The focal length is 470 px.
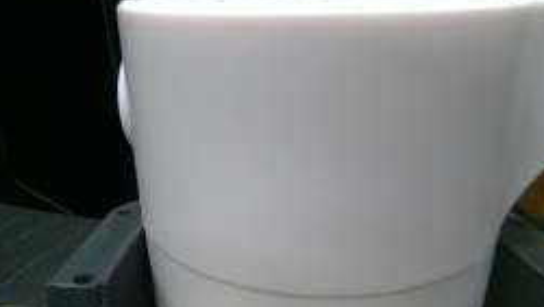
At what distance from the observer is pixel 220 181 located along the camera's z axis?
0.201 feet

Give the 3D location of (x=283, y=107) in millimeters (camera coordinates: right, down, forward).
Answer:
(1, -5, 56)

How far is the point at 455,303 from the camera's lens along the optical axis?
70 millimetres

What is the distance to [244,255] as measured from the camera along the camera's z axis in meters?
0.063

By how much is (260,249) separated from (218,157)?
13mm

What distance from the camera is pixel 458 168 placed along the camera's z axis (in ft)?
0.200

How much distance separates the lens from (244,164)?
5.9 centimetres

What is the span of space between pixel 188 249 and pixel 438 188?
0.036 meters

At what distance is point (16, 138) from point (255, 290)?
133.9 centimetres

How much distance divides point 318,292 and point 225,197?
1.8cm

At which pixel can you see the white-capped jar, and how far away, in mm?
(351, 205), 59 mm

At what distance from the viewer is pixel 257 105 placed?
56 mm

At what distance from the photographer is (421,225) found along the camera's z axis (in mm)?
62

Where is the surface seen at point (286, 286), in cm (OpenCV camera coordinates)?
(0.2, 1.8, 6.3)

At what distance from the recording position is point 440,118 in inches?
2.24
